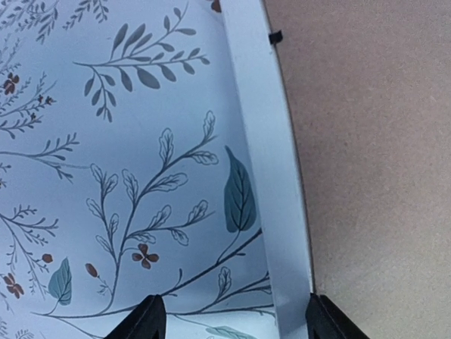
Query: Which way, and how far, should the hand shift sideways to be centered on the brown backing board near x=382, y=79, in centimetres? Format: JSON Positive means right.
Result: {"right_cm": 6.6}
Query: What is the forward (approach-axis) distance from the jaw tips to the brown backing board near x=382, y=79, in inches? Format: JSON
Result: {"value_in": 1.9}
